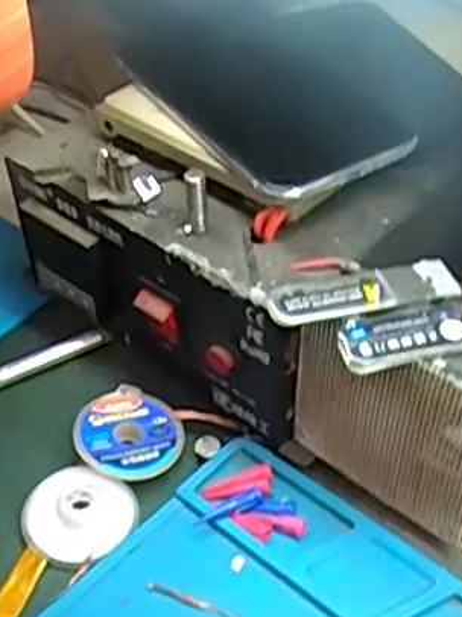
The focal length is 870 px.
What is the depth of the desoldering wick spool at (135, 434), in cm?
37.0
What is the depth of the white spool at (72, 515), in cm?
34.5
